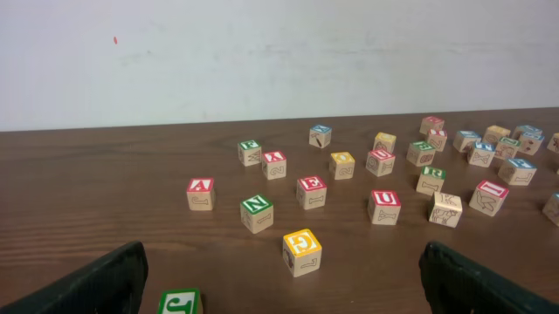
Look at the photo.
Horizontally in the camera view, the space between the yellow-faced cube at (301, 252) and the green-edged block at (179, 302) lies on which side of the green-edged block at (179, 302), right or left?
right
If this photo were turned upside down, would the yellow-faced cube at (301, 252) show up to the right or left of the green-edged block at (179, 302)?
left
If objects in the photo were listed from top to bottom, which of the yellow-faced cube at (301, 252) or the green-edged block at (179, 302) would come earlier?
the yellow-faced cube
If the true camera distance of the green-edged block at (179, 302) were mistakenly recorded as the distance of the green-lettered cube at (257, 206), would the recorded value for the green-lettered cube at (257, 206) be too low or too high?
too low
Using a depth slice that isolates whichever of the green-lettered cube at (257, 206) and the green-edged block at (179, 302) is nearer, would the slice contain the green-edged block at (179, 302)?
yes
